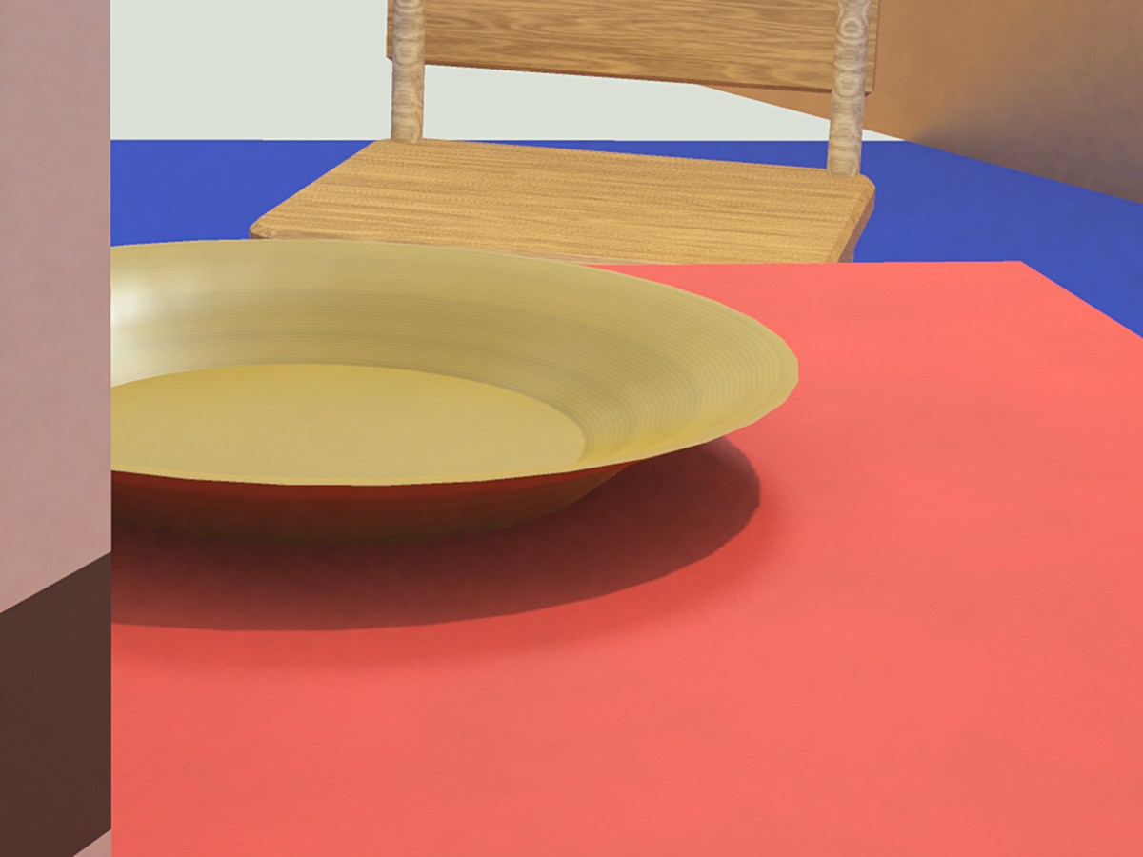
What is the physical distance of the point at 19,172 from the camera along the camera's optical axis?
0.202m

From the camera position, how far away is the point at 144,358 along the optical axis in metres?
0.529

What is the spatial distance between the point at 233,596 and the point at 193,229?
3940 mm

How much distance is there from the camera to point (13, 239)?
0.203 meters

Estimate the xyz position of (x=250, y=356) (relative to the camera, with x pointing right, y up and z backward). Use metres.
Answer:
(-0.058, 0.013, -0.538)

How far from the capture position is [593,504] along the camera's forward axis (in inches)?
18.79

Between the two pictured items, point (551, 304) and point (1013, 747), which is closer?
point (1013, 747)

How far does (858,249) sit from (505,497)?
3.965 meters

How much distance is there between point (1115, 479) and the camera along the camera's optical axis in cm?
50.3

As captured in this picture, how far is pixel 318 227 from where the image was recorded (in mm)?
2215

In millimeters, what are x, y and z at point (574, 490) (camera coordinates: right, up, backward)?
(1, -10, -462)

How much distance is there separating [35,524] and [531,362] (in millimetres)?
323

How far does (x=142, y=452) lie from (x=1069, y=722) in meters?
0.165

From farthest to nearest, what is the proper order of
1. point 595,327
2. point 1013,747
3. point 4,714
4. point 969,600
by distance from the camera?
point 595,327 → point 969,600 → point 1013,747 → point 4,714

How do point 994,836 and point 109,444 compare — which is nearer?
point 109,444

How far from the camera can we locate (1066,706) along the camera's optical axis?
39.9cm

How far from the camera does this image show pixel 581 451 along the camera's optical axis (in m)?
0.491

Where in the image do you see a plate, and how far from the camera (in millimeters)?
[404,386], 527 millimeters
